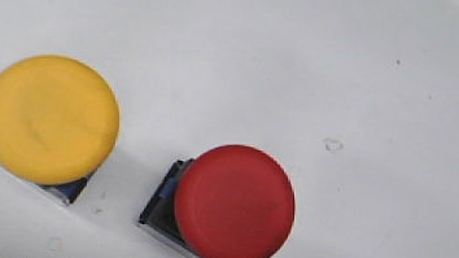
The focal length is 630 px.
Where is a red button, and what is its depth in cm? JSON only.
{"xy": [234, 205], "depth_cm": 19.4}
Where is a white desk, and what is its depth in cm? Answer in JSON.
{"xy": [357, 29], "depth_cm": 30.5}
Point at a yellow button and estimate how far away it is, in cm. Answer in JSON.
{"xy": [48, 118], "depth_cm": 18.2}
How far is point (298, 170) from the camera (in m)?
0.28
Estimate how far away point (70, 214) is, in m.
0.25
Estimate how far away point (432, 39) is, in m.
0.32
